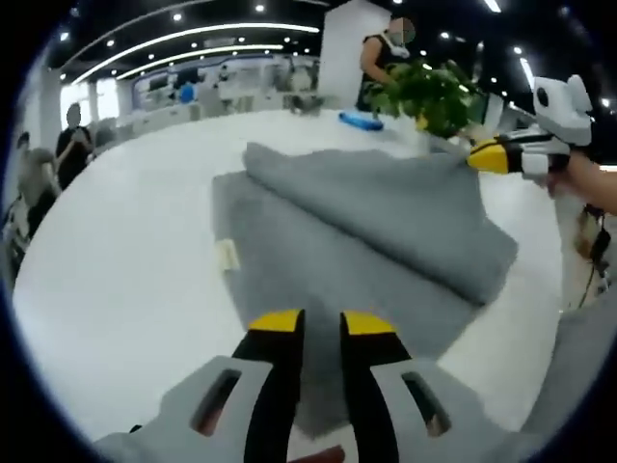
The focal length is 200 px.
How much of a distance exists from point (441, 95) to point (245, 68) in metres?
4.79

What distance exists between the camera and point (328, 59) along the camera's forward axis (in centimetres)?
274.7

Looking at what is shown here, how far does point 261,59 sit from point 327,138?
4.76m

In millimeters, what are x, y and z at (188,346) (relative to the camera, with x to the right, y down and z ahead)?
(-92, 86, 105)

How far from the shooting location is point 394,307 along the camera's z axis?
141mm

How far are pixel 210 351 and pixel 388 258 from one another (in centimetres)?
16.7

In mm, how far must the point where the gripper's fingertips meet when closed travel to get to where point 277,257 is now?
65

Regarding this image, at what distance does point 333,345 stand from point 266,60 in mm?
5205

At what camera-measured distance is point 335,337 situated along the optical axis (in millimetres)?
123

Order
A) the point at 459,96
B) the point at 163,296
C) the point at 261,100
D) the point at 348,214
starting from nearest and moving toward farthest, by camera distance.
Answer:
the point at 163,296 < the point at 348,214 < the point at 459,96 < the point at 261,100

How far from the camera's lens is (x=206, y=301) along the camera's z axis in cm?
13.7

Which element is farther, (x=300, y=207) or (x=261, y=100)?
(x=261, y=100)

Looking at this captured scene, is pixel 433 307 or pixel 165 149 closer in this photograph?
pixel 433 307

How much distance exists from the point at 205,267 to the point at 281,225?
0.285 feet

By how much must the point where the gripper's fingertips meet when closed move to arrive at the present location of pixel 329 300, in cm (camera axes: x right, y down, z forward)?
(1.1, 0.4, 2.0)

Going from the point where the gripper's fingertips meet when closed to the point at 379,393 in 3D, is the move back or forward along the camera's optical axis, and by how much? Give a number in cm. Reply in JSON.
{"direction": "back", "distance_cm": 7.7}

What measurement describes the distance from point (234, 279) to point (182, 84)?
531.2cm

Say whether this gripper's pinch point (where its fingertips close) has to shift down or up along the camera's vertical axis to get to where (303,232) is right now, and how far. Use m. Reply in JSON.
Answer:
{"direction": "up", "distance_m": 0.044}

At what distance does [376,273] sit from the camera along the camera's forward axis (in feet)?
0.55

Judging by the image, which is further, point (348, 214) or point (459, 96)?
point (459, 96)

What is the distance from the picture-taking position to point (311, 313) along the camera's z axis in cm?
13.5

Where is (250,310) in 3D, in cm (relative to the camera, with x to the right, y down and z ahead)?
(-4.9, 6.1, 13.4)

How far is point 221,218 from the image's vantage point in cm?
21.4

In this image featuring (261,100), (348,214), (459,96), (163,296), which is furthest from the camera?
(261,100)

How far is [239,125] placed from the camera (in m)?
0.60

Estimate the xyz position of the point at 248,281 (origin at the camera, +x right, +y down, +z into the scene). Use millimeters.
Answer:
(-55, 44, 153)

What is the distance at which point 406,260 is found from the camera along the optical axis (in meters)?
0.17
